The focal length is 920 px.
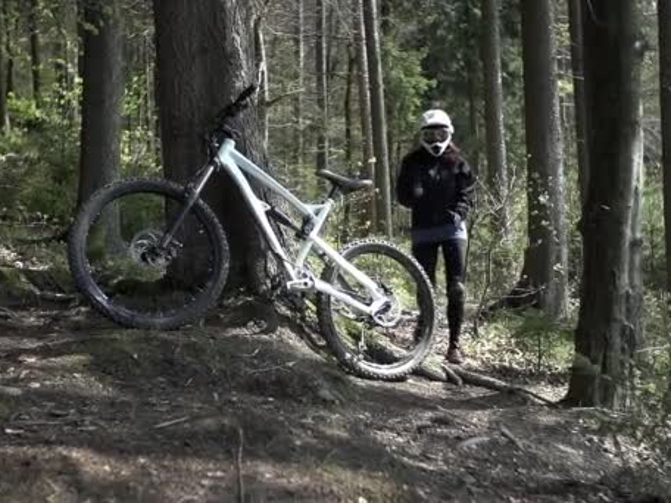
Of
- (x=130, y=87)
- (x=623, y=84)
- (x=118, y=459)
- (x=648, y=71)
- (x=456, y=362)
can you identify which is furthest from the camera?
(x=648, y=71)

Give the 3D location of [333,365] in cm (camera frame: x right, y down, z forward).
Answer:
(-1, 69, 555)

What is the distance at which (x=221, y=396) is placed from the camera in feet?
15.1

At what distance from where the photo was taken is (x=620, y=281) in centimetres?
580

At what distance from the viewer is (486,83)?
17.4 meters

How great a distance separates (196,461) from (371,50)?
1808 cm

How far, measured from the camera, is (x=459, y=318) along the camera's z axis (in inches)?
284

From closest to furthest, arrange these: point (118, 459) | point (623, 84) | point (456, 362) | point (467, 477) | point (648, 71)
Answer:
point (118, 459), point (467, 477), point (623, 84), point (456, 362), point (648, 71)

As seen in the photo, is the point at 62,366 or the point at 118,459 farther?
the point at 62,366

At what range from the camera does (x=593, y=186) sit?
5.91m

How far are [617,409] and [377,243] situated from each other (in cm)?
185

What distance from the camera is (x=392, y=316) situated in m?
6.11

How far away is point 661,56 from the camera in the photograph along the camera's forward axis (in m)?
13.6

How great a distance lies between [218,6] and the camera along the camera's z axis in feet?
19.1

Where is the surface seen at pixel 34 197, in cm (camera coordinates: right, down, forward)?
(-491, -88, 1490)

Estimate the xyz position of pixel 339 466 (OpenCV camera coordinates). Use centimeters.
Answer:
(2, 89, 380)

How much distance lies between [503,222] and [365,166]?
11.4 metres

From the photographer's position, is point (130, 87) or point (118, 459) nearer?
point (118, 459)

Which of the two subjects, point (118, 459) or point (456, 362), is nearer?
point (118, 459)

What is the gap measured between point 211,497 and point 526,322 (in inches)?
198

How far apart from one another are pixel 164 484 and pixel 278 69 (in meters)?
25.6

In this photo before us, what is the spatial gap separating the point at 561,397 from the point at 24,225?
329 inches

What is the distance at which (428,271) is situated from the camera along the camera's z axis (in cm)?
709
